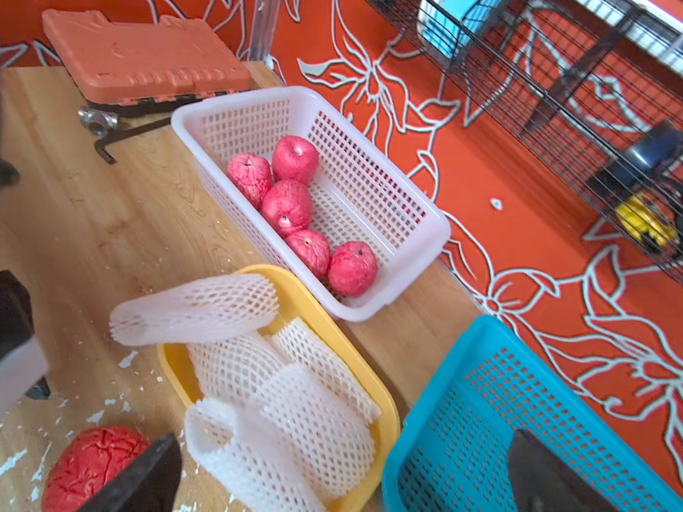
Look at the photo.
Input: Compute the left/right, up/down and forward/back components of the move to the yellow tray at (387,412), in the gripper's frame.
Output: 4.3 centimeters right, then 21.4 centimeters down, then 19.3 centimeters forward.
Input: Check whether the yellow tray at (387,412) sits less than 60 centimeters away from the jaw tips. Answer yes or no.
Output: Yes.
